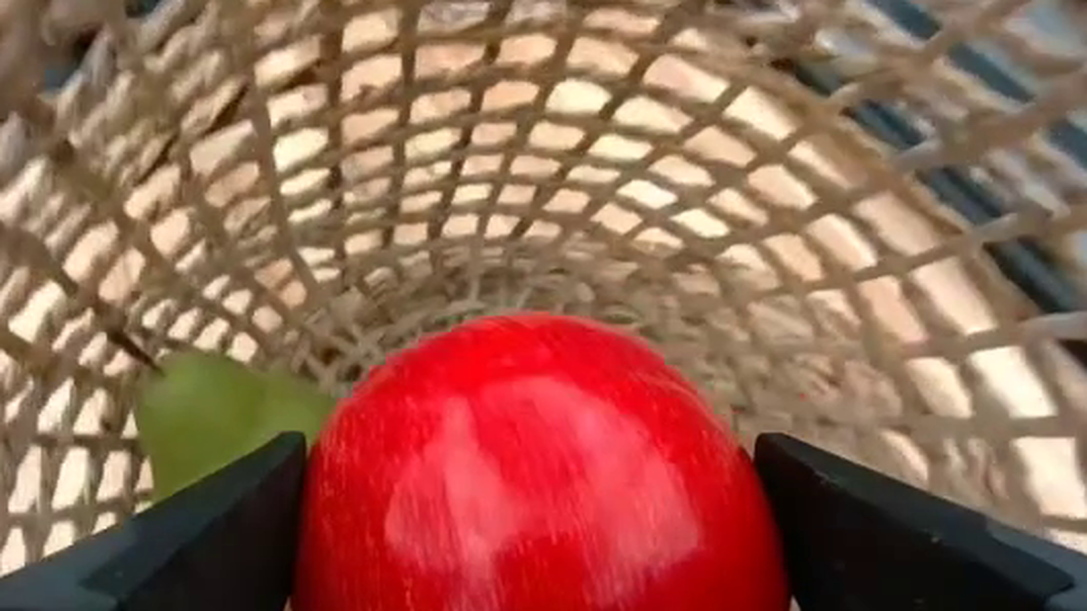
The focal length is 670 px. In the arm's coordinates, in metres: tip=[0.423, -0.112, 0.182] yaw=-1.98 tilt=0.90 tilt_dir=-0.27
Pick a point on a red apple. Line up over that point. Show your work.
Red apple: at (534, 515)
Where the gripper would land: (543, 460)
Gap right in the image ~ 0.001 m
Gap up in the image ~ -0.017 m
Image right, in the arm's axes = (cos(yaw), sin(yaw)) = (cos(-1.98), sin(-1.98)) = (-0.398, -0.917)
Image up, in the arm's axes = (-sin(yaw), cos(yaw)) = (0.917, -0.398)
Move = gap right * image right + gap up * image up = 0.001 * (-0.398, -0.917) + (-0.017) * (0.917, -0.398) = (-0.016, 0.006) m
New position = tip + move = (0.423, -0.112) + (-0.016, 0.006) = (0.407, -0.106) m
Distance to move = sqrt((-0.016)**2 + 0.006**2) = 0.017 m
Lined up to begin with (within 0.02 m)? 0.017 < 0.02, so yes
